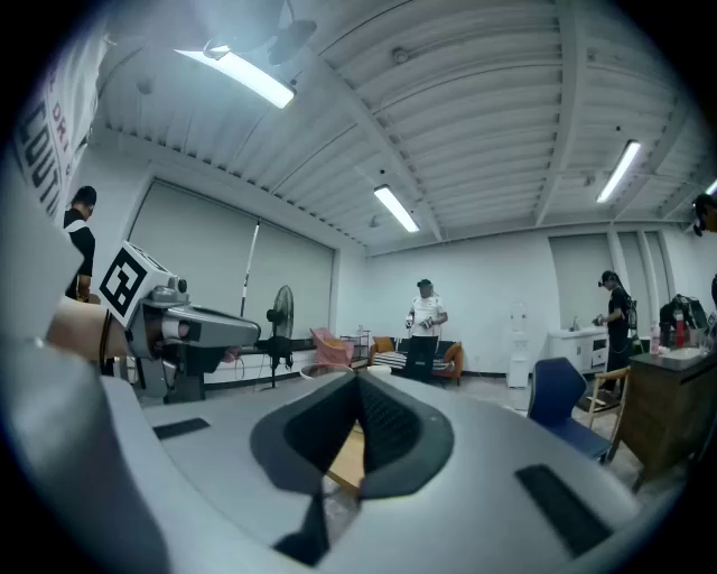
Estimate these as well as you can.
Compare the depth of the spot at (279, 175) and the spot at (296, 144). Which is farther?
The spot at (279, 175).
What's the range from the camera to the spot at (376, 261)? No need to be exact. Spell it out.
Four hundred thirty-five centimetres.
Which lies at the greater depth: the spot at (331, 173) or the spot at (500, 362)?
The spot at (500, 362).
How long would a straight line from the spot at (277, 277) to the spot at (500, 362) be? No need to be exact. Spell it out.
Four hundred thirty-two centimetres.
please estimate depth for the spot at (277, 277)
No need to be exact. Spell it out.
Two hundred seventy-seven centimetres.
